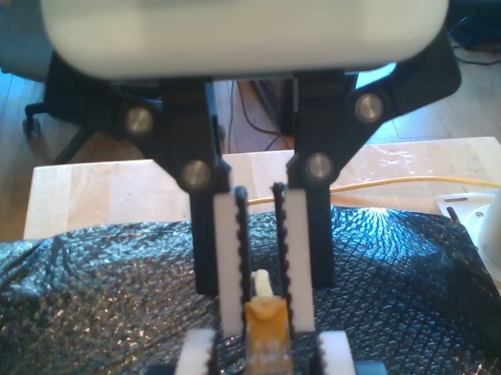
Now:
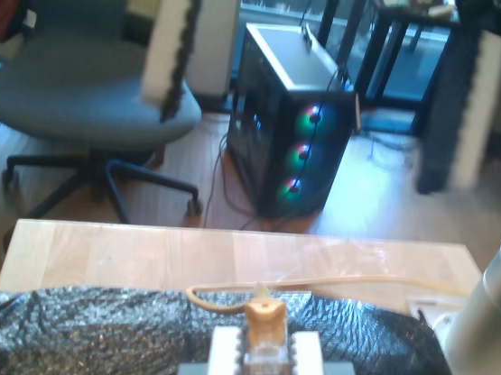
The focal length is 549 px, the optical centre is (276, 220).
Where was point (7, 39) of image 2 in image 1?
out of view
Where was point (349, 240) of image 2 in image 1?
[371, 145]
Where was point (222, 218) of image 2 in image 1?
[245, 141]
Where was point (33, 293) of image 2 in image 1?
[56, 237]
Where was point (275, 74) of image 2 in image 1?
out of view
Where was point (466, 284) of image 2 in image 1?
[496, 175]
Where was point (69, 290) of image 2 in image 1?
[90, 231]
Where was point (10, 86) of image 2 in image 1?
[10, 32]
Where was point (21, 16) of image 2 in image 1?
out of view
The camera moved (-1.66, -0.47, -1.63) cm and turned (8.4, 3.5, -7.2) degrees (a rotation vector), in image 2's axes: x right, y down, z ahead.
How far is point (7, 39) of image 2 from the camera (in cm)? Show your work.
Match in image 1: out of view, so can't triangulate
Depth ≈ 151.4 cm
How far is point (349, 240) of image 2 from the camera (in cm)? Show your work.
Match in image 1: (371, 145)
Lens distortion: small
With the camera's turn undone = (371, 145) rotated by (-8.4, -3.5, 7.2) degrees = (340, 236)
Disparity in x = 340 - 349 = -9 px, too small to triangulate
Depth ≈ 76.3 cm
